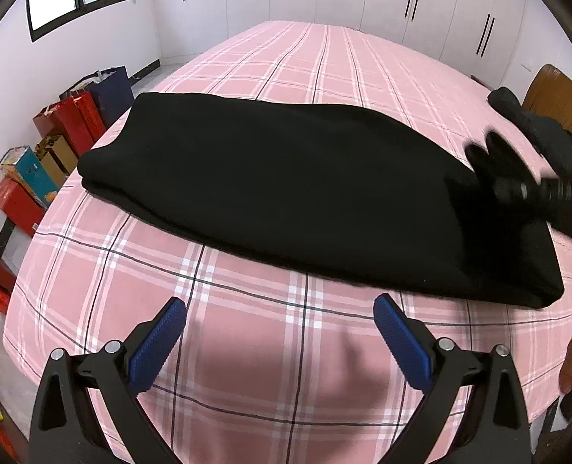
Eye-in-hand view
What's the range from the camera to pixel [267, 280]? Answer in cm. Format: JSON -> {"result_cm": 17.1}
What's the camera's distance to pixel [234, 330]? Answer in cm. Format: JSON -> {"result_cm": 14.9}
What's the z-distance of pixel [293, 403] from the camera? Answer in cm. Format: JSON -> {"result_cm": 12.5}
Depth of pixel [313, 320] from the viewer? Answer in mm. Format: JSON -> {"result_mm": 158}
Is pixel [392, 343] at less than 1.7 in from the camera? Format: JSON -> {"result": false}
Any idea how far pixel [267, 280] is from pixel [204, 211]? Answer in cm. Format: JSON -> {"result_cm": 7.3}
